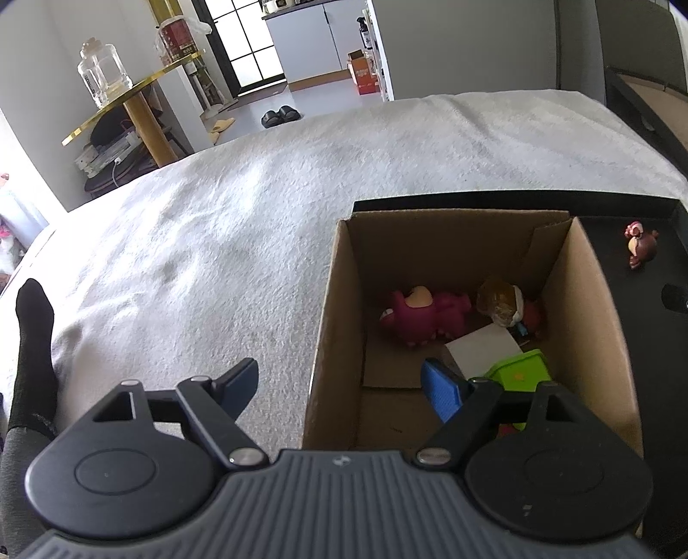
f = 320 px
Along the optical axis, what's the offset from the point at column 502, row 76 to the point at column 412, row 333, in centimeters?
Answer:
-96.8
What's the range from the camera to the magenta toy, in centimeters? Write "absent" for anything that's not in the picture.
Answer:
20.7
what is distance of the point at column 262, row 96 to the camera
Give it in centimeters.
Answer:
250.3
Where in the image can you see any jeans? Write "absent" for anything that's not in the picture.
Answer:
absent
